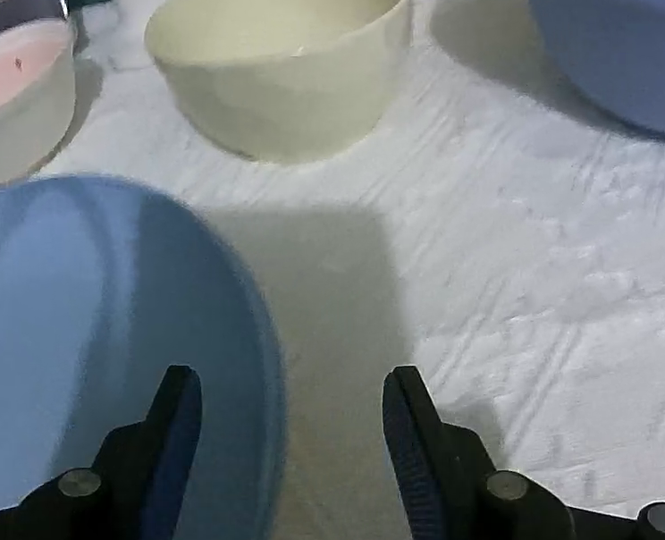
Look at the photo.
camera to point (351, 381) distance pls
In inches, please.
6.7 in
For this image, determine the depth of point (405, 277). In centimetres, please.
19.3 cm
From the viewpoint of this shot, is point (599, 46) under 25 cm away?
Yes
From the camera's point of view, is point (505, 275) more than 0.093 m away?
Yes
